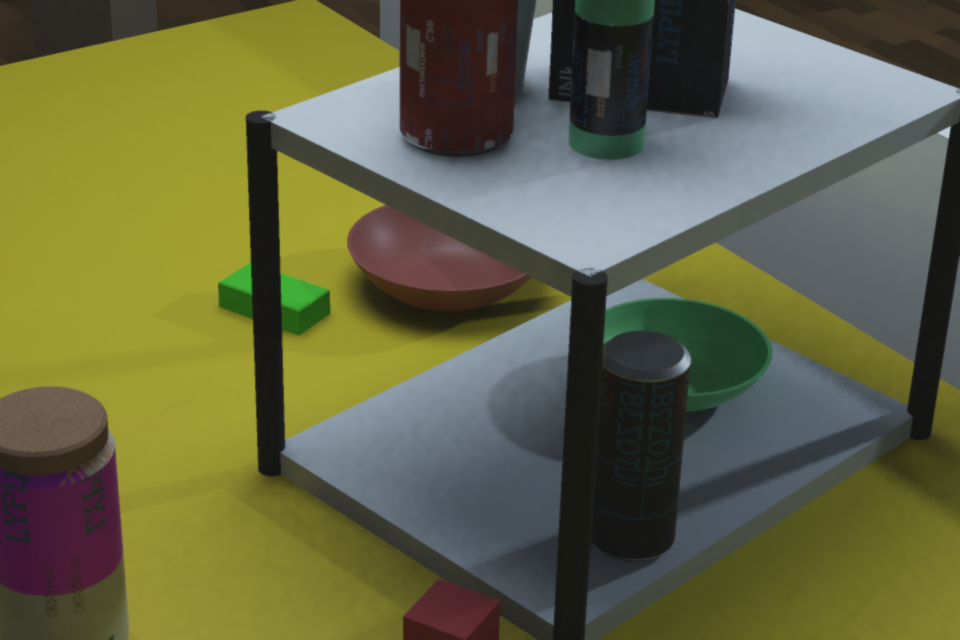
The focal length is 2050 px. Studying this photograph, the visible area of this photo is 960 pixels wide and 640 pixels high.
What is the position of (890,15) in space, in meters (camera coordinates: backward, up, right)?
(-3.924, 0.582, 0.785)

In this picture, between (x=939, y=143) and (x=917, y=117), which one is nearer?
(x=917, y=117)

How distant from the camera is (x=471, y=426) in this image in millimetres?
1351

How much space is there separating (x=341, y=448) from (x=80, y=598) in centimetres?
25.2

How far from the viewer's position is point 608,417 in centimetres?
118.2

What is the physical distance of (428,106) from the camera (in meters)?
1.15

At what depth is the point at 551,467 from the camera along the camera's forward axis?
4.304 ft

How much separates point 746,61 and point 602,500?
11.79 inches

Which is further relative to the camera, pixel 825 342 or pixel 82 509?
pixel 825 342

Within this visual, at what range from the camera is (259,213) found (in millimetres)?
1230

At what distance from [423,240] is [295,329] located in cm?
15.4

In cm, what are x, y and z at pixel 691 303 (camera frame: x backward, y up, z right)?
(-143.6, 1.2, 14.8)

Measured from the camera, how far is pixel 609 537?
1219 mm

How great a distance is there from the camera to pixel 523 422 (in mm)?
1357

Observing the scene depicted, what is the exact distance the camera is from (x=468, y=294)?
4.817 feet

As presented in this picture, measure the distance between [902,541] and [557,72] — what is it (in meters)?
0.36

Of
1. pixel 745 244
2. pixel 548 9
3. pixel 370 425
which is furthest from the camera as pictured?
pixel 548 9
